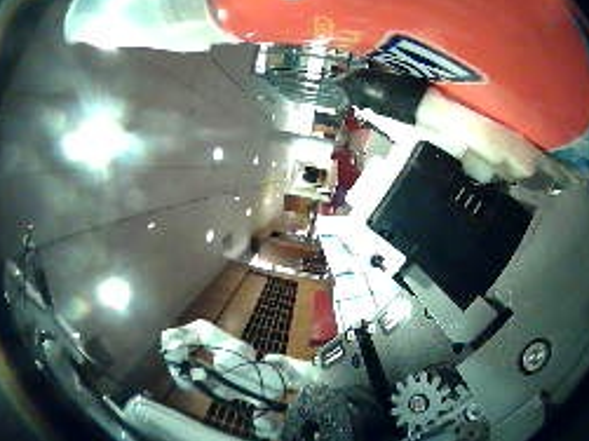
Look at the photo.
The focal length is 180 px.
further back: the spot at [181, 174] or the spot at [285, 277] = the spot at [285, 277]
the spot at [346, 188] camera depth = 5.1 feet
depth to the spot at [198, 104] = 7.7 feet
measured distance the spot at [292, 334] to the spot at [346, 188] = 9.6 feet
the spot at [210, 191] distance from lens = 11.1 feet
